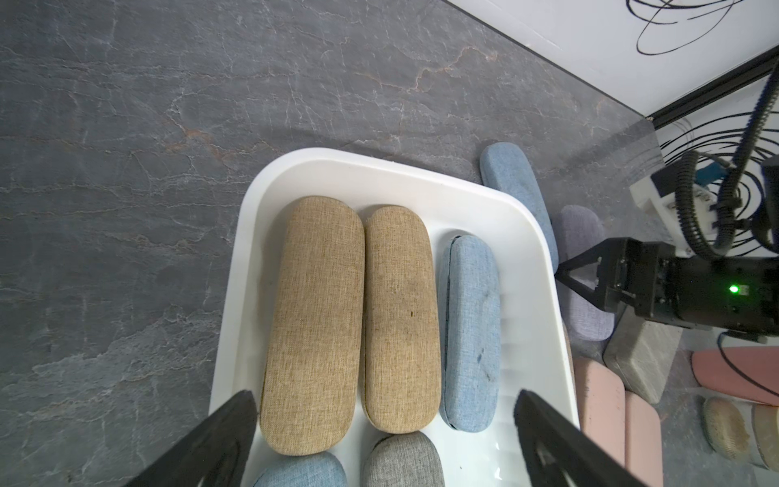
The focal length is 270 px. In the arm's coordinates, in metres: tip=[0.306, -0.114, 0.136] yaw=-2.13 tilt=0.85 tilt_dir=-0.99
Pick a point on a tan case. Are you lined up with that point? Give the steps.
Tan case: at (311, 321)
Going straight down, the gripper lands at: (326, 369)
Error right in the picture ≈ -0.011 m
Error up in the picture ≈ 0.027 m
Picture right, in the arm's axes = (cos(yaw), sin(yaw)) = (cos(-2.13), sin(-2.13)) = (-0.531, -0.848)
Picture up, in the arm's axes = (-sin(yaw), cos(yaw)) = (0.848, -0.531)
Move = error right * picture right + error up * picture up = -0.011 * (-0.531, -0.848) + 0.027 * (0.848, -0.531) = (0.029, -0.005) m
Target = tip + move = (0.306, -0.114) + (0.029, -0.005) = (0.335, -0.119) m
Distance to move = sqrt(0.029^2 + (-0.005)^2) = 0.029 m
Lined up (within 0.02 m)? 0.029 >= 0.02, so no
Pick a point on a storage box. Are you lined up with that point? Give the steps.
Storage box: at (536, 253)
Going straight down, the gripper lands at: (326, 369)
Error right in the picture ≈ 0.177 m
Error up in the picture ≈ 0.084 m
Picture right, in the arm's axes = (cos(yaw), sin(yaw)) = (cos(-2.13), sin(-2.13)) = (-0.531, -0.848)
Picture up, in the arm's axes = (-sin(yaw), cos(yaw)) = (0.848, -0.531)
Move = error right * picture right + error up * picture up = 0.177 * (-0.531, -0.848) + 0.084 * (0.848, -0.531) = (-0.023, -0.195) m
Target = tip + move = (0.306, -0.114) + (-0.023, -0.195) = (0.283, -0.309) m
Distance to move = sqrt((-0.023)^2 + (-0.195)^2) = 0.196 m
Lined up (within 0.02 m)? 0.196 >= 0.02, so no
